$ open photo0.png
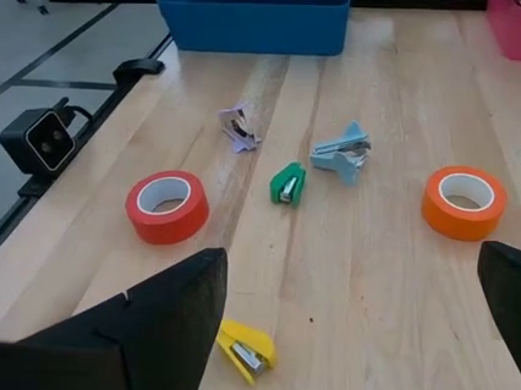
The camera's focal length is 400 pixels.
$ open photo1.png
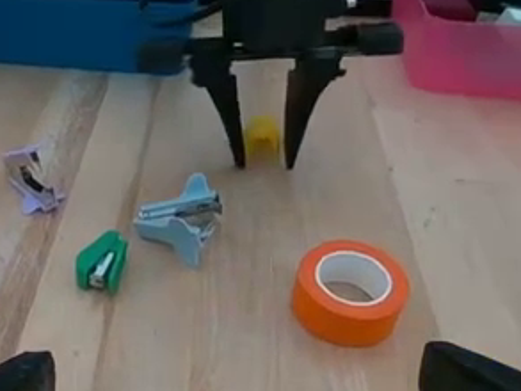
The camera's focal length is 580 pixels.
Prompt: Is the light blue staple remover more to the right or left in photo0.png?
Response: right

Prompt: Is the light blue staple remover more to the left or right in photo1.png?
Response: left

